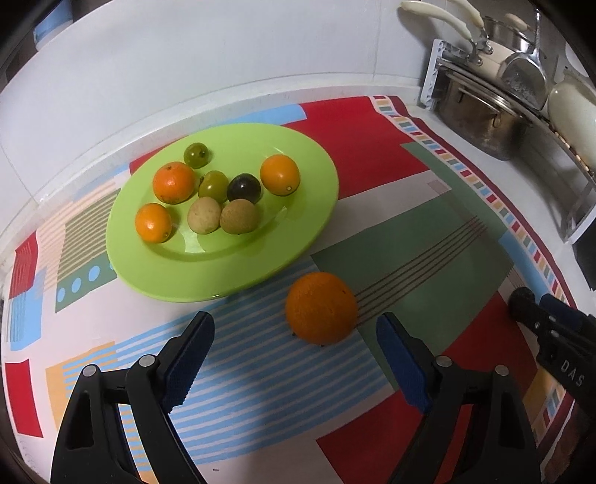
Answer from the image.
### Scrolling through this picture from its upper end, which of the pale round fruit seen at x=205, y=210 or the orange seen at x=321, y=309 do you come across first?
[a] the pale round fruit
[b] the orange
[a]

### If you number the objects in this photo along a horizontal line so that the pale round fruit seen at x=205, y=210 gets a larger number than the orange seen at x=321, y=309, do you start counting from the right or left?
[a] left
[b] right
[b]

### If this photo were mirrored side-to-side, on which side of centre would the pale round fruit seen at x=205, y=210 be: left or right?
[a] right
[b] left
[a]

